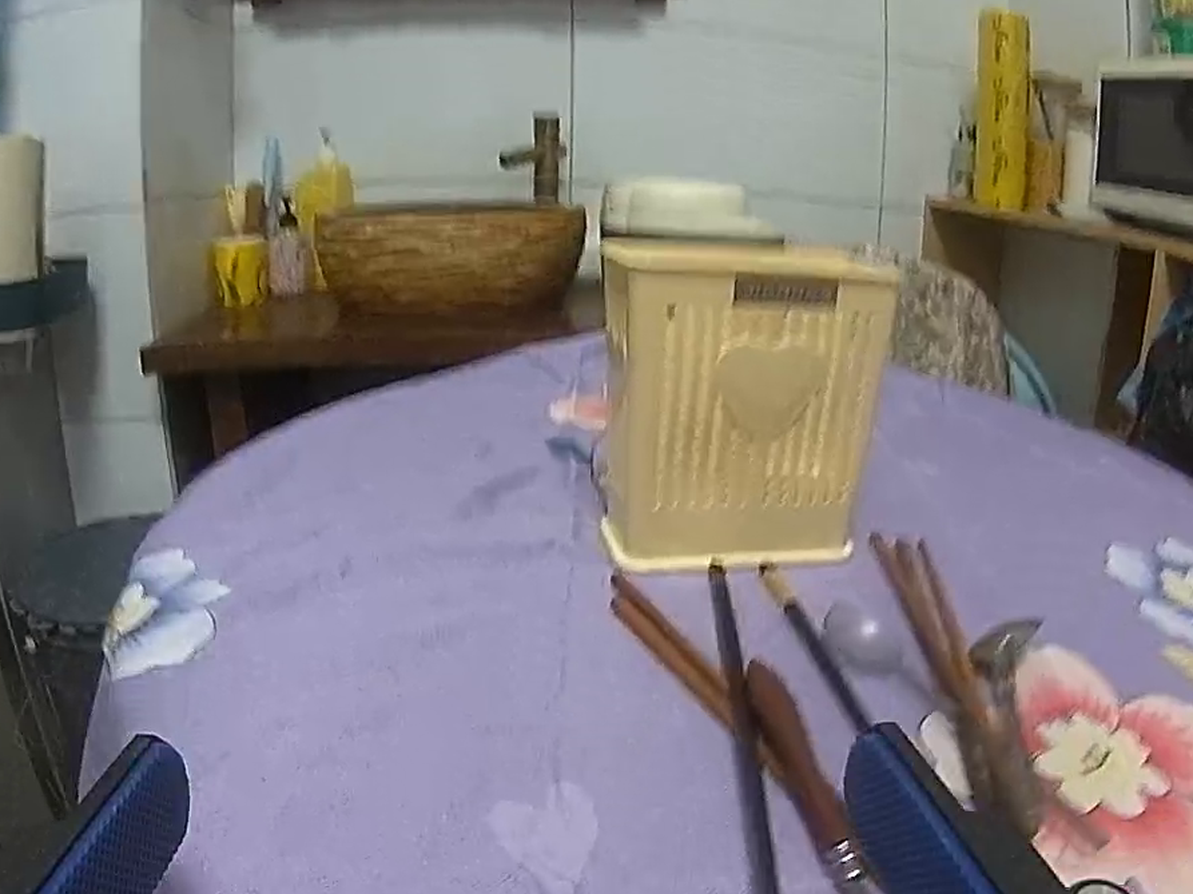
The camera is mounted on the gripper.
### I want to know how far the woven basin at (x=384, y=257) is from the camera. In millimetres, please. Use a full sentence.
The range from the camera to the woven basin at (x=384, y=257) is 989 millimetres.

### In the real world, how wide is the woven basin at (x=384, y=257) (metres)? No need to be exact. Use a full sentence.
The breadth of the woven basin at (x=384, y=257) is about 0.14 metres.

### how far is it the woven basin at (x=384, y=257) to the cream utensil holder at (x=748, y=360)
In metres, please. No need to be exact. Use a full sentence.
The segment joining the woven basin at (x=384, y=257) and the cream utensil holder at (x=748, y=360) has a length of 0.72 metres.

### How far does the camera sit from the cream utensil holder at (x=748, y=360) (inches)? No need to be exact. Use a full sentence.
Seen from the camera, the cream utensil holder at (x=748, y=360) lies at a depth of 14 inches.

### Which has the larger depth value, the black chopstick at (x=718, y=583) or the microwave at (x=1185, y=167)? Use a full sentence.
Between the black chopstick at (x=718, y=583) and the microwave at (x=1185, y=167), the object deeper in the scene is the microwave.

